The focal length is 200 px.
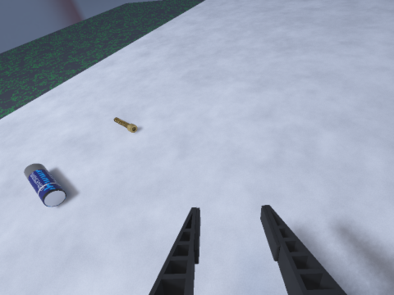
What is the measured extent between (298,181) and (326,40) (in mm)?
373

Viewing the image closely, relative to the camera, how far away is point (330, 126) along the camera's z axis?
0.783 ft

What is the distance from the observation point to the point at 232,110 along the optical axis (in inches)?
11.84

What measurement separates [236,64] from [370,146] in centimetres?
27.9

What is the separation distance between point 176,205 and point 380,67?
378mm

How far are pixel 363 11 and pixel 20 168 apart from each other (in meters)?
0.785

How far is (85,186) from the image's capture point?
253 mm

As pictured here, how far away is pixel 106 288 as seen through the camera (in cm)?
16.9

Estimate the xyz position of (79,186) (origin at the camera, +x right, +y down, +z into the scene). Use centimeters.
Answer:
(-13.8, 4.6, 25.5)

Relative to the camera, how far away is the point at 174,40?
1.899ft

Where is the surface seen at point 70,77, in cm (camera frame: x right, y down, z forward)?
(-131.9, -74.0, 226.7)

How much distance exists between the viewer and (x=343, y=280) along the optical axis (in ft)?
0.447

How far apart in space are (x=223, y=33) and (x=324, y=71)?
322mm

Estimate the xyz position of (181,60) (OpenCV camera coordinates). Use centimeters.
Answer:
(-3.2, -19.6, 46.7)

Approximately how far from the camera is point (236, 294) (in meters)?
0.146

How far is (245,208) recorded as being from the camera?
0.190 meters

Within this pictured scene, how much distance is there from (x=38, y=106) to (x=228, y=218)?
0.450m

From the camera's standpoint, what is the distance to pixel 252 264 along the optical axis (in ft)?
0.514
